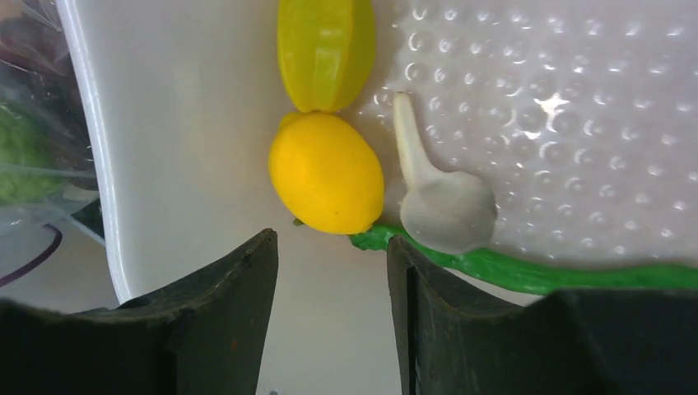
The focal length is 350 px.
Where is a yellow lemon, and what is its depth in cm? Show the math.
Position in the image: (327, 173)
Edges: (323, 231), (330, 113)
Size in pixels = sqrt((330 - 323)^2 + (231 - 113)^2) = 118 px
Physical size ≈ 7.3 cm
Depth = focal length * physical size / size in pixels = 350 * 7.3 / 118 = 21.7 cm
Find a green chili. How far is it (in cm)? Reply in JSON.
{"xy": [527, 267], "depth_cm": 22.6}
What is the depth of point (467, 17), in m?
0.203
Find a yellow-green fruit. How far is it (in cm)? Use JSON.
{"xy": [327, 49], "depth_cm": 19.0}
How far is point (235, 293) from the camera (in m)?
0.096
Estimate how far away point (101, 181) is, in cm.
15.5
